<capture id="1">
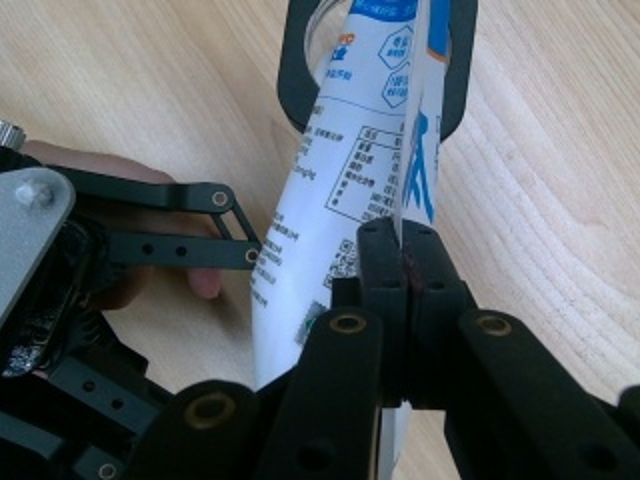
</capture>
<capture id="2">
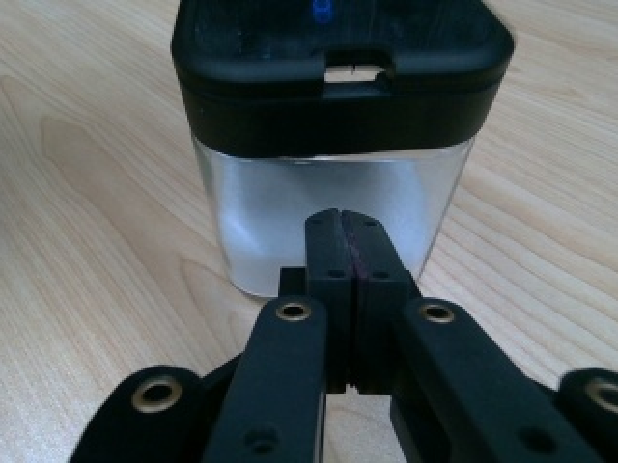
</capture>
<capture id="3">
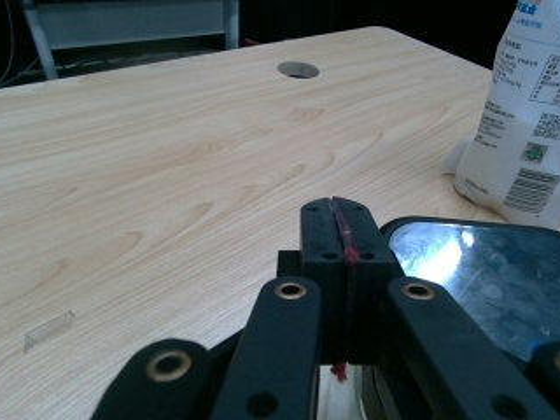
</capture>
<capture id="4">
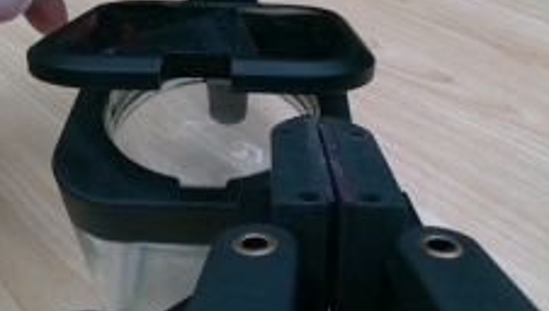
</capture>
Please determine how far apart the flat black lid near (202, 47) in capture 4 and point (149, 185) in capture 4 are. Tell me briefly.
Roughly 53 mm in a straight line.
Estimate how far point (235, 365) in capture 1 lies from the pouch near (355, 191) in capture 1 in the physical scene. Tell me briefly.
Somewhere around 160 mm.
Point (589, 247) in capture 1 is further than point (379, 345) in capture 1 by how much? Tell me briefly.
Just about 169 mm.
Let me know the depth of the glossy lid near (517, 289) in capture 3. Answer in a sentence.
It's roughly 95 mm from the lens.
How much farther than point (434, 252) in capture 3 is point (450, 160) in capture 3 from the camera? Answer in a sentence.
Point (450, 160) in capture 3 is 218 mm farther back.
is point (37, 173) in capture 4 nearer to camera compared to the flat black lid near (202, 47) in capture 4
no
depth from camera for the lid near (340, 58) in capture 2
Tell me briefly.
Around 86 mm.
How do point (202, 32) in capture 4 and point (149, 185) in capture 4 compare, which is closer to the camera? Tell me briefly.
Point (149, 185) in capture 4, by the look of it.
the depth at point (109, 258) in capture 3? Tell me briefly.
Close to 220 mm.
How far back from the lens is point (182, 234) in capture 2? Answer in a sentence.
Point (182, 234) in capture 2 sits about 165 mm away.
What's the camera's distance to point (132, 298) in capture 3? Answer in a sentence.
I'd say 202 mm.
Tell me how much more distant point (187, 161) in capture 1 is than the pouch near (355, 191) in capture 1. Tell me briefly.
Approximately 129 mm.
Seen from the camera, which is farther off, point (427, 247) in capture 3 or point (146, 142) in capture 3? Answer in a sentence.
It would be point (146, 142) in capture 3.
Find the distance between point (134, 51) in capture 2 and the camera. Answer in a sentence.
Point (134, 51) in capture 2 sits about 262 mm away.
